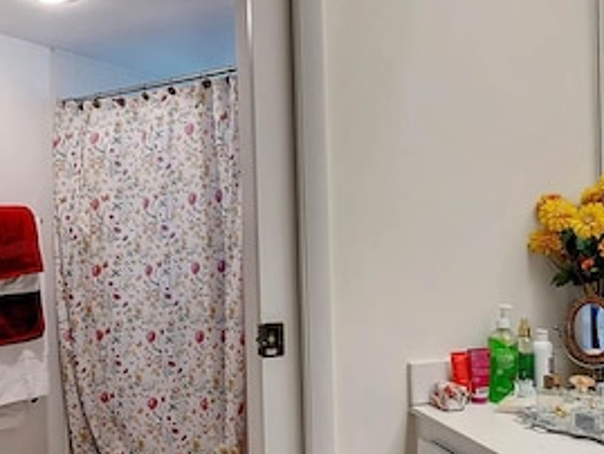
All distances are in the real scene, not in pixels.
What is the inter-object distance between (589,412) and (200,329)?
1853 millimetres

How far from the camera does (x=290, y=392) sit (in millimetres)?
1488

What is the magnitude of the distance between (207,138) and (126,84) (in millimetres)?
953

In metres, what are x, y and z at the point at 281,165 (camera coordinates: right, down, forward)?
(-0.05, -0.14, 1.49)

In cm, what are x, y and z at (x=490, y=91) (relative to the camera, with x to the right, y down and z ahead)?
(47, -34, 161)

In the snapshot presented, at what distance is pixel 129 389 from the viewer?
9.56 ft

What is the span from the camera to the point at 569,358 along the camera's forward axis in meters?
1.61

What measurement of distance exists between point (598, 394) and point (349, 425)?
550 millimetres

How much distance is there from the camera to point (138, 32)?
2.90m

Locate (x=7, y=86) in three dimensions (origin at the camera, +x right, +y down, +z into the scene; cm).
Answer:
(-132, -63, 287)

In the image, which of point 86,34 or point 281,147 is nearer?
point 281,147

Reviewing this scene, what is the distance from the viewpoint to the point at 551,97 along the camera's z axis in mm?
1652

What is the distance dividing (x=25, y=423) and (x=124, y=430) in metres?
0.43

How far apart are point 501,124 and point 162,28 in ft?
5.85

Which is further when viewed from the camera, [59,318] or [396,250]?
[59,318]

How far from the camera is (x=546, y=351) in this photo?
4.92ft

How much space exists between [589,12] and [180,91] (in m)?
1.74

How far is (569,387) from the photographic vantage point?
1.53 metres

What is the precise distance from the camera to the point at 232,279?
8.94 ft

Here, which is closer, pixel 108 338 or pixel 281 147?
pixel 281 147

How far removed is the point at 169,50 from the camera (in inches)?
126
